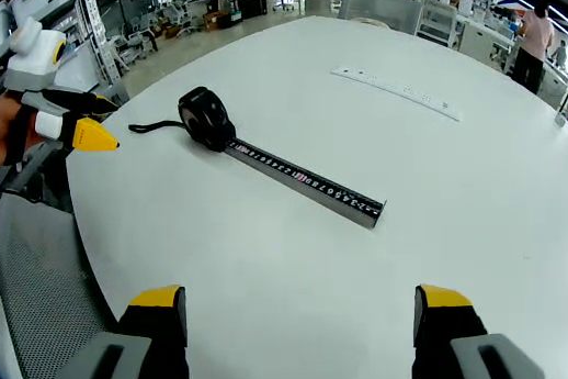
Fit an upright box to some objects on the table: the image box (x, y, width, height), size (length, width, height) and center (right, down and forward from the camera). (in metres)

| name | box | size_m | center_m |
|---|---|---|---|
| black tape measure | [128, 87, 256, 141] | [0.386, 0.077, 0.082] | [-0.066, -0.061, 0.285] |

